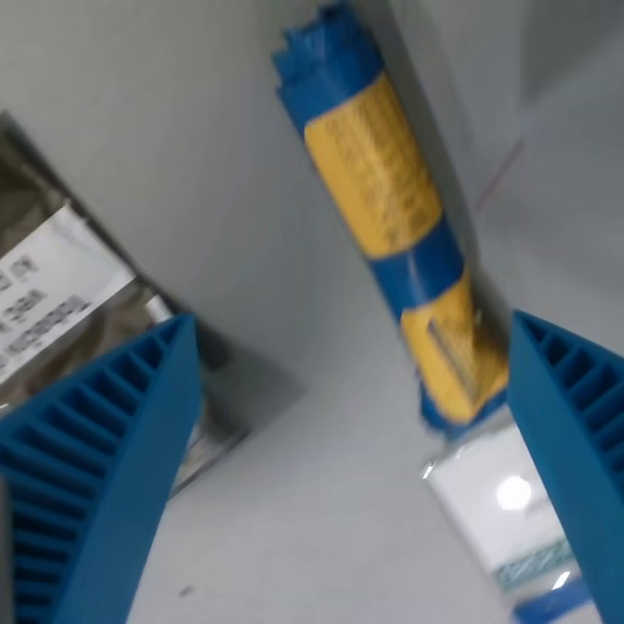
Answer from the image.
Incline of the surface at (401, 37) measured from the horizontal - 0 deg
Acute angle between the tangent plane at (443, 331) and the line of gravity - 86 deg
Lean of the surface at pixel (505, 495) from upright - 89 deg
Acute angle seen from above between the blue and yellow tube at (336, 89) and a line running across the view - 65 deg
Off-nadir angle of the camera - 22 deg
